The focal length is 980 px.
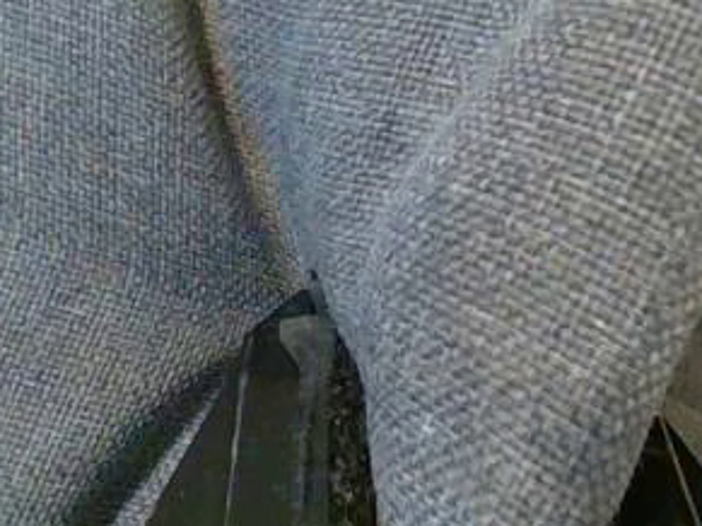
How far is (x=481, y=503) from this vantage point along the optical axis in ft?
0.21

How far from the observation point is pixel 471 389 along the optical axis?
63 mm

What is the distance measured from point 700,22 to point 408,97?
2.5 cm

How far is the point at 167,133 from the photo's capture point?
0.10m

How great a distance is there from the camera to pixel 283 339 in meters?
0.09

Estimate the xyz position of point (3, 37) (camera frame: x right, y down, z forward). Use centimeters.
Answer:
(-3.5, -2.2, 9.5)

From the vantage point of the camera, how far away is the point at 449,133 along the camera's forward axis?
0.224 feet

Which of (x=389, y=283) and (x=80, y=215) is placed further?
(x=80, y=215)

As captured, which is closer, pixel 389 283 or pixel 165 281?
pixel 389 283

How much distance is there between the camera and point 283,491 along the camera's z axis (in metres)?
0.07

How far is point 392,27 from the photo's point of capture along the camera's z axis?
0.266 ft

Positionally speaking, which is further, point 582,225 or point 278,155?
point 278,155

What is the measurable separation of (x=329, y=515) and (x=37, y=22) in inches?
2.26

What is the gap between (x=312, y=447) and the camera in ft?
0.24

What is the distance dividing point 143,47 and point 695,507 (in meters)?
0.07

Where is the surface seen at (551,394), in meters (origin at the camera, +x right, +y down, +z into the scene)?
(0.012, 0.008, 0.062)

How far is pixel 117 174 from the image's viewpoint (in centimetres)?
9.9

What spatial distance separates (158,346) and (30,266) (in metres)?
0.02

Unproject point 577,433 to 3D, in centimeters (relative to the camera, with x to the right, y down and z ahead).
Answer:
(1.4, 1.1, 6.3)

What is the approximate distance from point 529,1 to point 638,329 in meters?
0.03
